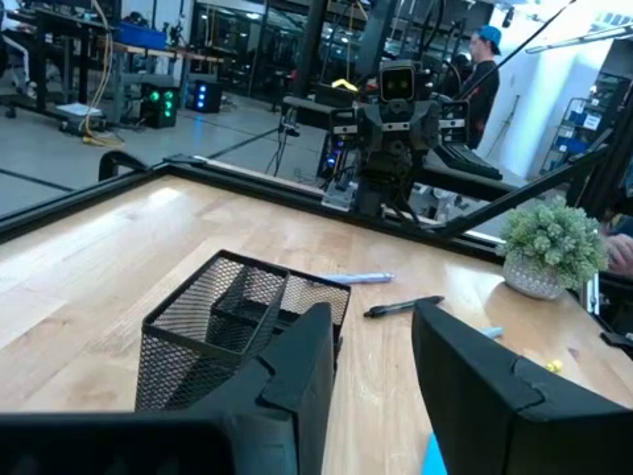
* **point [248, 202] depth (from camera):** 731 millimetres.
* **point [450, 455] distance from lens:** 81 millimetres.
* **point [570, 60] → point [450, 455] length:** 5264 millimetres.
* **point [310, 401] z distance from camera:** 70 millimetres.
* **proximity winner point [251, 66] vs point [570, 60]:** Point [570, 60].
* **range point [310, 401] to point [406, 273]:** 551 millimetres.
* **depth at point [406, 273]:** 605 millimetres.
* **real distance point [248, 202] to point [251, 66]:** 4948 millimetres.
